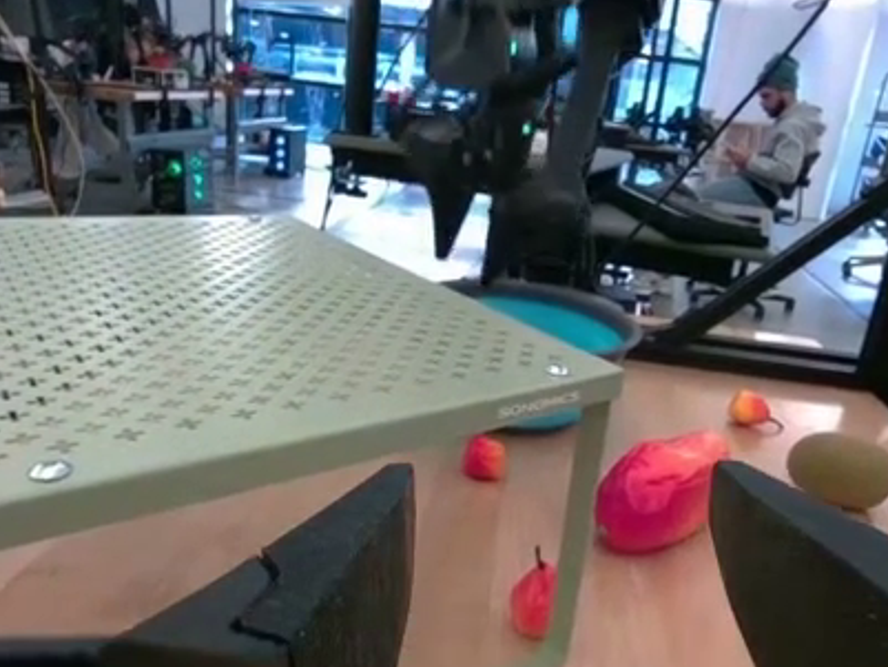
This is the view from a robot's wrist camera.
gripper tip distance to the red fruit located at (534, 590)	261 mm
